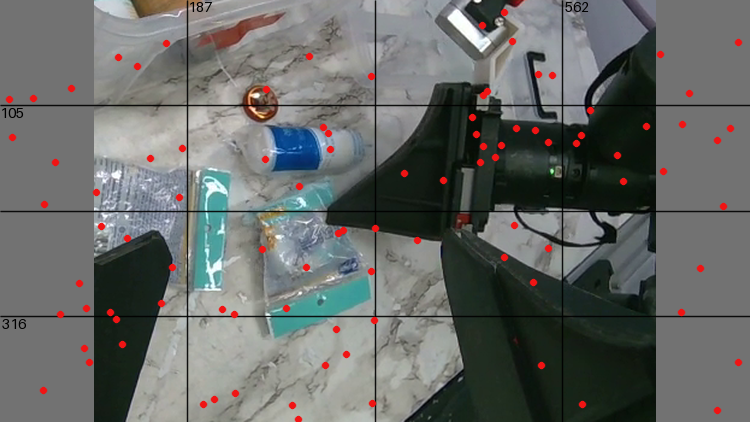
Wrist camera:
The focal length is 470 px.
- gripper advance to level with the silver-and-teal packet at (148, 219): 3 in
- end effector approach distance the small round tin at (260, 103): 7 in
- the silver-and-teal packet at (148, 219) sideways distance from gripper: 4 in left
